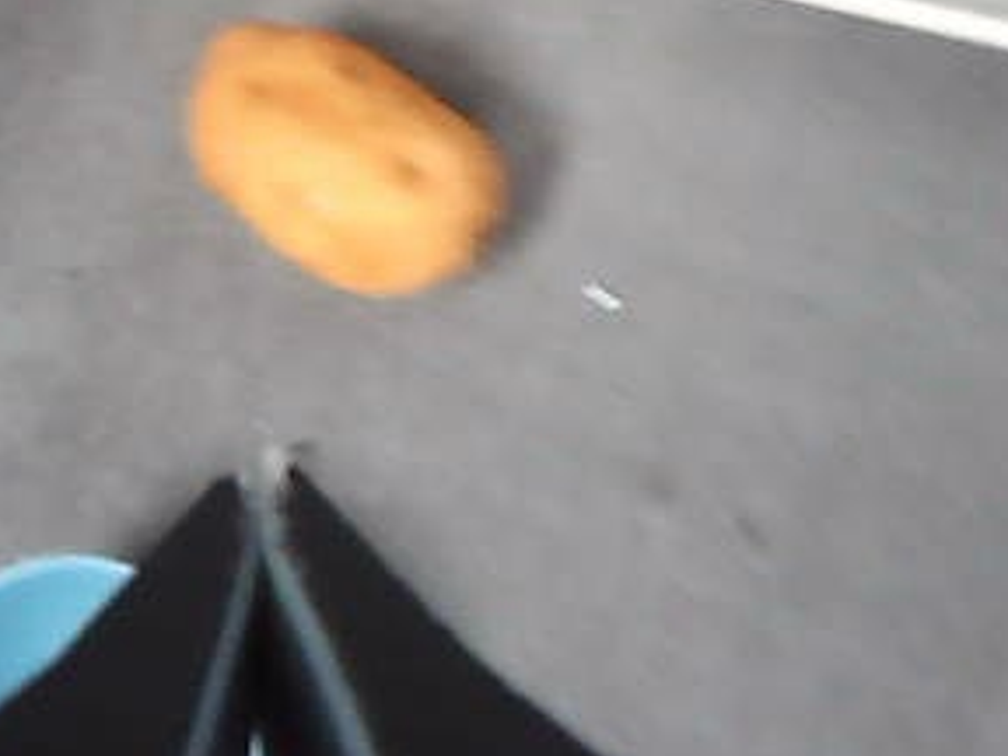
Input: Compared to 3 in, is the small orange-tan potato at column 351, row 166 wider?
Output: No.
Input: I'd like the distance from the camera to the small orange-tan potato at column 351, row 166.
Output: It's roughly 40 cm from the lens.
